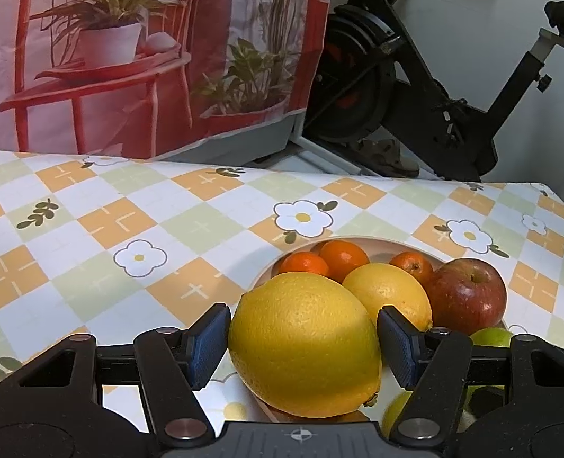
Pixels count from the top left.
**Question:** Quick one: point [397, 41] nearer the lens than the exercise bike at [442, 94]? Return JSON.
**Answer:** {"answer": false}

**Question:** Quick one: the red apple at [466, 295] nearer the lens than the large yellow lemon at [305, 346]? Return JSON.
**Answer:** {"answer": false}

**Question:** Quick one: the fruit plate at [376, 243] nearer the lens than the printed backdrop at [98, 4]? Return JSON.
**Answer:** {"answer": true}

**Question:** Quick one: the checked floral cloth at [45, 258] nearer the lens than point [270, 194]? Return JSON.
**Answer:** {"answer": true}

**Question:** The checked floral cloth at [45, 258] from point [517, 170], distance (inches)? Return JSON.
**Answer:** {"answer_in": 57.5}

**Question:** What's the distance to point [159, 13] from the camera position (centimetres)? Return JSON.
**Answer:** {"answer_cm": 72.5}

